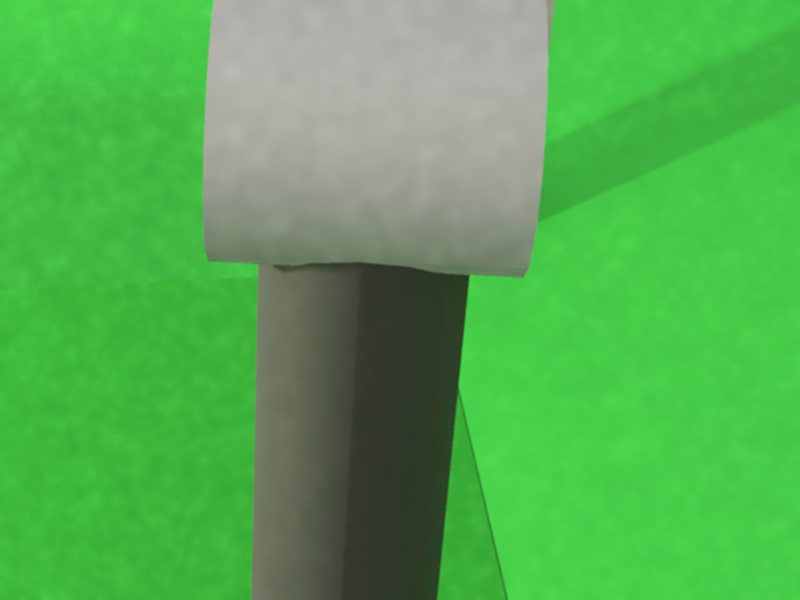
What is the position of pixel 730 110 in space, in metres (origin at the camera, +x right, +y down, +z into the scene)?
(0.422, -0.242, 2.698)

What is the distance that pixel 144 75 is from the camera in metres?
2.682

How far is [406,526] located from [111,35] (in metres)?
2.026

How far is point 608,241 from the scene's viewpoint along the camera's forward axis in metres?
2.493

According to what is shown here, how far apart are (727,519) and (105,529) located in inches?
42.16

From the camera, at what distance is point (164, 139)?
2.588 m

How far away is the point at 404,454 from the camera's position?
0.771m

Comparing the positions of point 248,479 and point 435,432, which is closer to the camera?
point 435,432

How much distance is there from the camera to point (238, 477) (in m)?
1.276

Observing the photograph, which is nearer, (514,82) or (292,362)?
(514,82)

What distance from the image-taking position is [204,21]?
2.777 metres

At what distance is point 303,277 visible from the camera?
0.722 metres

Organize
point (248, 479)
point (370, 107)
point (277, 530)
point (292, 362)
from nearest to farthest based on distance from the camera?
point (370, 107) → point (292, 362) → point (277, 530) → point (248, 479)

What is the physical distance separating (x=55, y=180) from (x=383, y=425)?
181.6 centimetres

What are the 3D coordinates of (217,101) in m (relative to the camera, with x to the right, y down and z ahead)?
(-0.058, -0.063, 0.669)

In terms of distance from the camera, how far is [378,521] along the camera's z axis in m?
0.788

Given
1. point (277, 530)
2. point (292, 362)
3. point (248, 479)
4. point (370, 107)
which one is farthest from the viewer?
point (248, 479)

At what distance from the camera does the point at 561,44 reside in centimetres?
278.5

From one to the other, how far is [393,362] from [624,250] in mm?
1765

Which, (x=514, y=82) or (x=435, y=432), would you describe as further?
(x=435, y=432)

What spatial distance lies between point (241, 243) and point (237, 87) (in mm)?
56

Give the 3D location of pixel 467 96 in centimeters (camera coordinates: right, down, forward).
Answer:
(2.1, -6.5, 67.1)

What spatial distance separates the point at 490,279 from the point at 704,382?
278 millimetres
